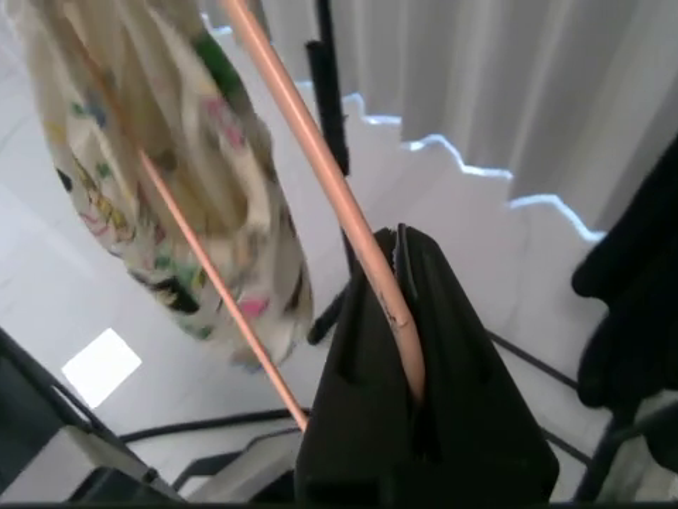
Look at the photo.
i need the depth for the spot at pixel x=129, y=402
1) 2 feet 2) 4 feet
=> 2)
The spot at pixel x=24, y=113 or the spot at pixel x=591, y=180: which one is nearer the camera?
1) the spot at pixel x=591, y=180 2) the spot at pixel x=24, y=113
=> 1)
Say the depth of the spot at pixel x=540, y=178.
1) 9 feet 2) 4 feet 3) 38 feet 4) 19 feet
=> 2)
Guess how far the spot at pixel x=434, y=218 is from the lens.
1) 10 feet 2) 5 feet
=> 2)
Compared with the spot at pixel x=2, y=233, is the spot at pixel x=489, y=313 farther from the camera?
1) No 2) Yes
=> 1)
